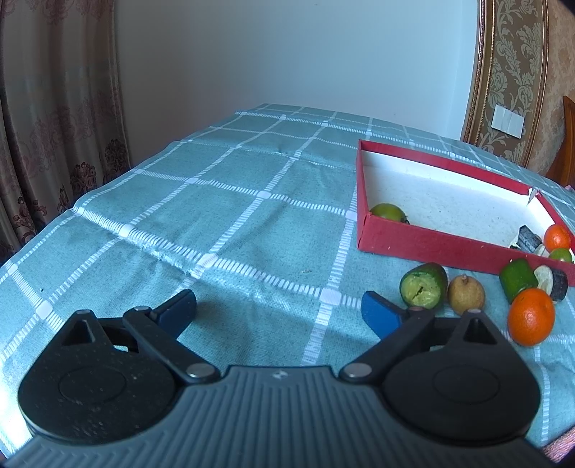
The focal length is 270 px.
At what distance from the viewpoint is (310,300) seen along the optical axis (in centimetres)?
16.3

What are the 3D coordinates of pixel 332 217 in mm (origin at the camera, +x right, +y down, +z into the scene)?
(49, -10, 242)

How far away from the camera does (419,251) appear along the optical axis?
18.7 cm

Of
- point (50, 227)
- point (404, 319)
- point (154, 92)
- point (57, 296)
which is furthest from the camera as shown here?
point (154, 92)

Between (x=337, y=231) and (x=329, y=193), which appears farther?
(x=329, y=193)

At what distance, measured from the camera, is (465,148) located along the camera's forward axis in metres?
0.507

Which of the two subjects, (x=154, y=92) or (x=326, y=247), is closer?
(x=326, y=247)

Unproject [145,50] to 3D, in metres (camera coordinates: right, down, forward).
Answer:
(-0.462, -0.613, 0.687)

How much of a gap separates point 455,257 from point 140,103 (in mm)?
1014

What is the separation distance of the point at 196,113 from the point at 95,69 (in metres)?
0.434

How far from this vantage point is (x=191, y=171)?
313 mm

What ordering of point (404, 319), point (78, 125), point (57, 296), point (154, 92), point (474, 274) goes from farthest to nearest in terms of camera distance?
point (154, 92) → point (78, 125) → point (474, 274) → point (57, 296) → point (404, 319)

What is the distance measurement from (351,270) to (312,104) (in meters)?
0.741

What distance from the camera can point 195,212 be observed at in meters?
0.240

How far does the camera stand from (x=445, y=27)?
56.0 cm

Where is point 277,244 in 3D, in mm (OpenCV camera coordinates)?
(-2, 12, 212)

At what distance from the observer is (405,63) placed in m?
0.669

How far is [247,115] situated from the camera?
55.3cm

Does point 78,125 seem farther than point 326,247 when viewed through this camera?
Yes

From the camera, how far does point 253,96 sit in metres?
0.793

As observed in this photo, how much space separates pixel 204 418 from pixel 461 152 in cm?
64.1

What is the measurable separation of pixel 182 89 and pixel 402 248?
2.869 ft

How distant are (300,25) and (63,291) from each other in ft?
2.832
